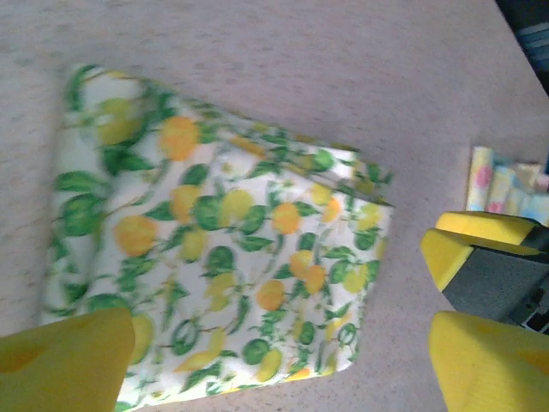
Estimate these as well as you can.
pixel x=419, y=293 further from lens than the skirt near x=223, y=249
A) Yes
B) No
A) Yes
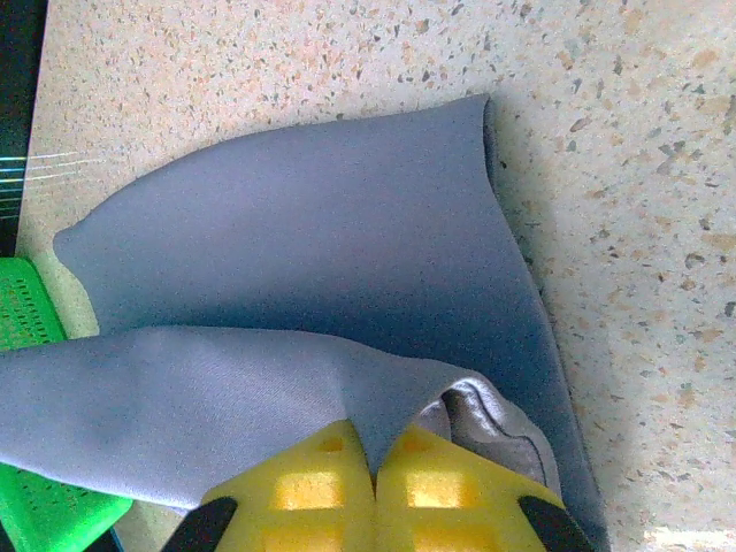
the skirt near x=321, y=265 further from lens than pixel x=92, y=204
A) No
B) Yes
A) No
